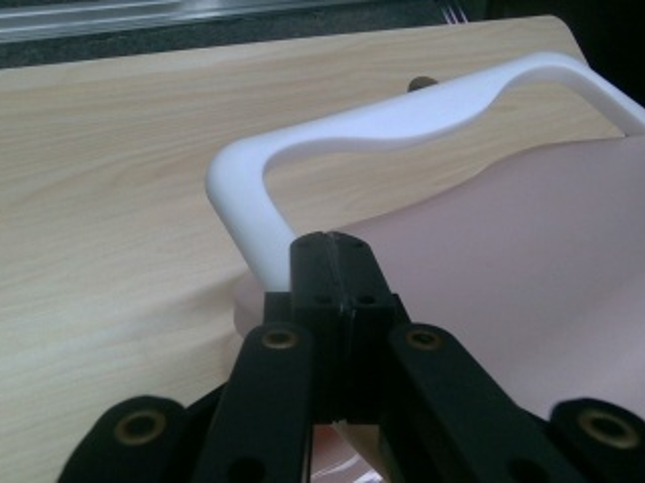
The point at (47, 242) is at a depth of 30.2cm.
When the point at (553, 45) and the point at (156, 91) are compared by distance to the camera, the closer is the point at (156, 91).
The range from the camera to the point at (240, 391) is 6.1cm.
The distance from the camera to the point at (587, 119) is 53.0cm.
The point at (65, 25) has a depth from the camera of 97.2cm.
